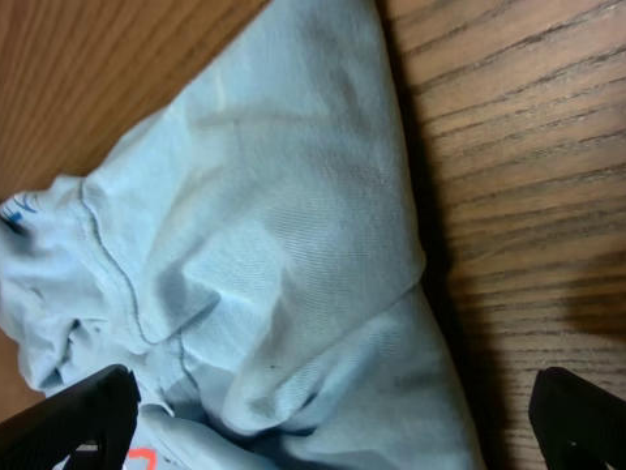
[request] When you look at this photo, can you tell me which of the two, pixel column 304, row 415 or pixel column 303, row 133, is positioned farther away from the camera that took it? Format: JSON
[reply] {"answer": "pixel column 304, row 415"}
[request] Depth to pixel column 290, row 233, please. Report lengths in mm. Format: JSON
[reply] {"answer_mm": 111}
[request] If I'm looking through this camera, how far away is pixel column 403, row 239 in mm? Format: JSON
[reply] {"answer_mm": 103}
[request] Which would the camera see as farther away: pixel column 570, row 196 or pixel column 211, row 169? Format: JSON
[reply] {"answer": "pixel column 211, row 169"}
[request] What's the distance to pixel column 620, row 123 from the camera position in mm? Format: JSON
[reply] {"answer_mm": 84}
